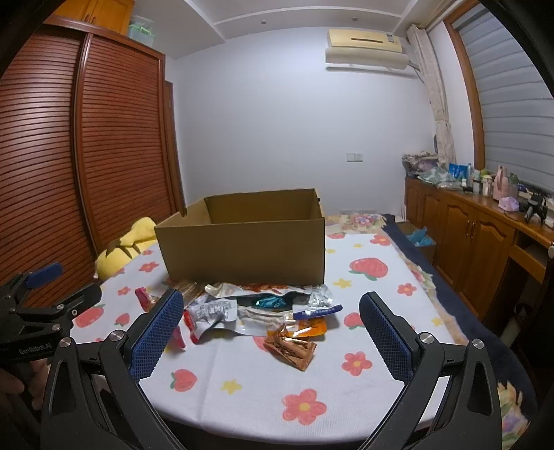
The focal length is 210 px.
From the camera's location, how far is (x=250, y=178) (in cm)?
222.9

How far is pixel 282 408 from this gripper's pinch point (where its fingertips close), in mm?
144

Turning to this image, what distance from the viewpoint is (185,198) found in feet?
7.99

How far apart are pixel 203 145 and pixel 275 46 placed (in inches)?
54.92

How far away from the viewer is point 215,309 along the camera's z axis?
27.1 centimetres

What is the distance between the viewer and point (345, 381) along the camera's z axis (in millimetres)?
177

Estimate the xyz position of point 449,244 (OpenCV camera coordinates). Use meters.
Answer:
(1.299, 0.111, 1.146)

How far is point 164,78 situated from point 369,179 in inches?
82.04

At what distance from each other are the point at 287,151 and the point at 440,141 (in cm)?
155.1

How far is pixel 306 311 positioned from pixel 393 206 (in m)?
2.25

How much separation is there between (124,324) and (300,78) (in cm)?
231.8

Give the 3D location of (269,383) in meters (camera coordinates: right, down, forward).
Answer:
(-0.002, 0.167, 0.189)

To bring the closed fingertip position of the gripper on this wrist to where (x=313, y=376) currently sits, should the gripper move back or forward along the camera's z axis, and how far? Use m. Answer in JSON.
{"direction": "forward", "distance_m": 0.062}

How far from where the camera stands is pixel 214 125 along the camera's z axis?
2078mm

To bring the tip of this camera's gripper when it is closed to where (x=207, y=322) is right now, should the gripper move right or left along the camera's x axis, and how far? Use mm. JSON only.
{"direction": "left", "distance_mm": 88}

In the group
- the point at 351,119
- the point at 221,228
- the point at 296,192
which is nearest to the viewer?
the point at 221,228

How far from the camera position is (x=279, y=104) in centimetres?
189.7

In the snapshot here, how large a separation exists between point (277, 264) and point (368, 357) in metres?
0.20

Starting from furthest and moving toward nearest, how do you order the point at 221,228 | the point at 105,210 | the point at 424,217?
the point at 424,217, the point at 105,210, the point at 221,228

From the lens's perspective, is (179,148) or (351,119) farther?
(179,148)

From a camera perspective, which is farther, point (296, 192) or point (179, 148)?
point (179, 148)

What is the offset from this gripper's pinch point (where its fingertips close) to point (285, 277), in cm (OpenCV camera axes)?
(2.3, 4.4, 22.1)

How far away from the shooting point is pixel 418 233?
60.13 inches

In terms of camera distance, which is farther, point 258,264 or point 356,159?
point 356,159

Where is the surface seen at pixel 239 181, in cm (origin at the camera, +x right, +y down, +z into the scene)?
(-34.3, -51.7, 226.1)

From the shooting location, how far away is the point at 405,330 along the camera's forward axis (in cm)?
6.7

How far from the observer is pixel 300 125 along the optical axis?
194.6 centimetres
